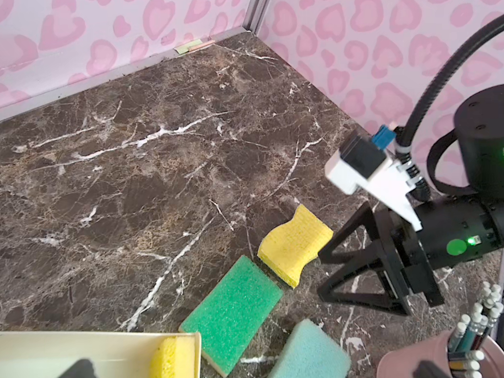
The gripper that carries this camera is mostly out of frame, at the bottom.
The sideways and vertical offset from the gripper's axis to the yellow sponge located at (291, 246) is 2.0 inches to the right and 6.8 inches down.
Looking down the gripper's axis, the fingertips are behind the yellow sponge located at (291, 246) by 11.8 inches.
